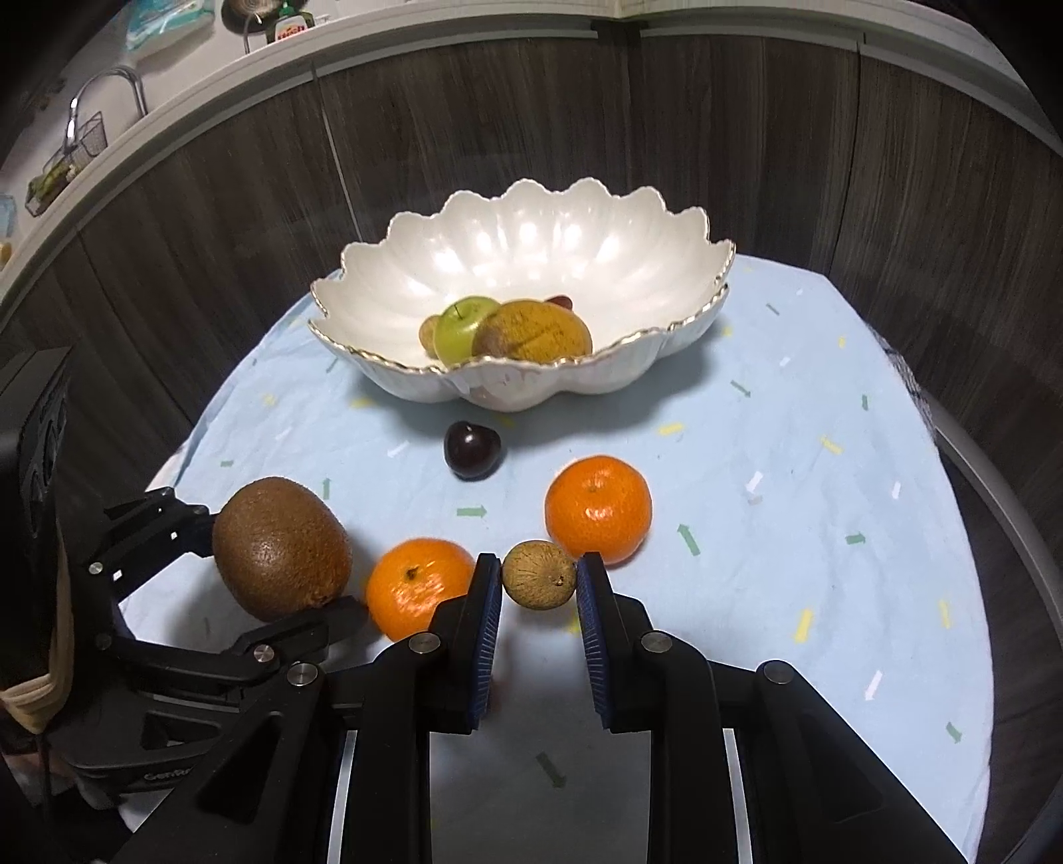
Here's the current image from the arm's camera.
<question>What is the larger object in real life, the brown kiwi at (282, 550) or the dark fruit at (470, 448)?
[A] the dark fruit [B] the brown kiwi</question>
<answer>B</answer>
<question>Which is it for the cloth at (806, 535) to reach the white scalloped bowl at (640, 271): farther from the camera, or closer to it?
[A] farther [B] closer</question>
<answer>A</answer>
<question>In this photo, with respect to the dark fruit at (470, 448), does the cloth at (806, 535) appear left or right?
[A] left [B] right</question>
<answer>B</answer>
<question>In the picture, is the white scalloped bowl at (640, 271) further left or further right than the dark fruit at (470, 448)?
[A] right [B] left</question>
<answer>A</answer>
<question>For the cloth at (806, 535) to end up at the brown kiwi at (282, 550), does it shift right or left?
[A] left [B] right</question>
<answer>A</answer>
